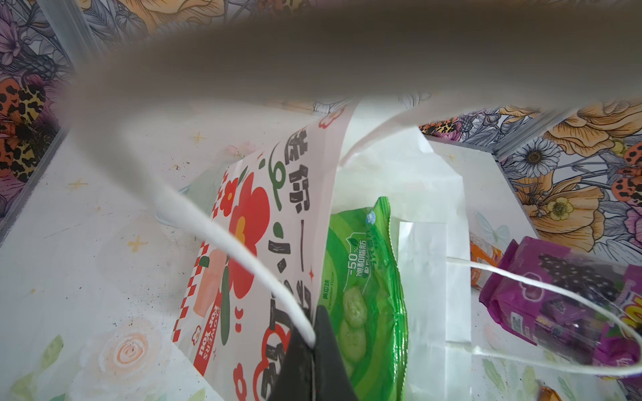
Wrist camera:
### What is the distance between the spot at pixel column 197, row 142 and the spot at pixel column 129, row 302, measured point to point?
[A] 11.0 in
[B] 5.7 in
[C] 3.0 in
[A]

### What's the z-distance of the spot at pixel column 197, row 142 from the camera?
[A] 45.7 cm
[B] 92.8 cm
[A]

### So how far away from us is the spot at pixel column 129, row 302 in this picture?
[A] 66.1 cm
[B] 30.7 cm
[B]

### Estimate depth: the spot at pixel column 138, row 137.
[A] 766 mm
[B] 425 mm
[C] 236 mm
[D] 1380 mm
[B]

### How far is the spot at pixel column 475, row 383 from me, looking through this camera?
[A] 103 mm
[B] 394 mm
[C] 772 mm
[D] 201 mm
[B]

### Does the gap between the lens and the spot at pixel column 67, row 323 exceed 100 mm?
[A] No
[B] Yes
[B]

